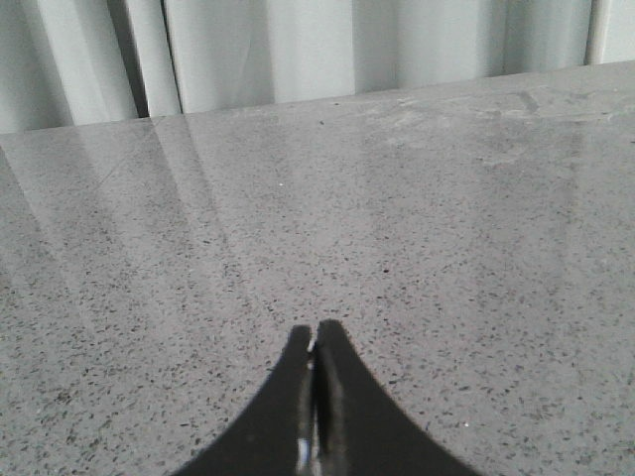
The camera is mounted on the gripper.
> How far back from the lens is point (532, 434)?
17.5 cm from the camera.
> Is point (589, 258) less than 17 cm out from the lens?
Nope.
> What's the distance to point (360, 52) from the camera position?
61.5 cm, roughly.
